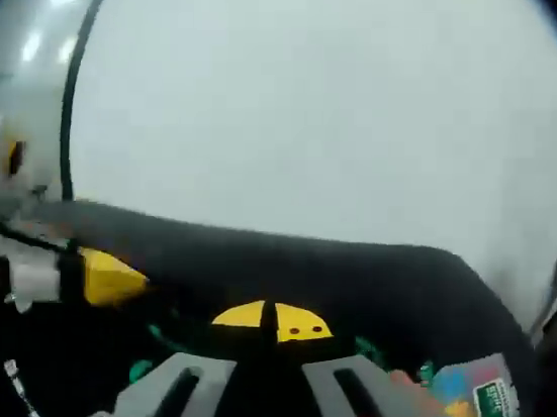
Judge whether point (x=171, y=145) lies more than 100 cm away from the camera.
no
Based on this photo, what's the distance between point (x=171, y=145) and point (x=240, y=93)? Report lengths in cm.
19 cm
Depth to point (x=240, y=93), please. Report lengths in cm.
36 cm
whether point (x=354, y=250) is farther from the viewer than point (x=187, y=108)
no
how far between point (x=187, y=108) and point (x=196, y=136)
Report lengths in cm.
7 cm
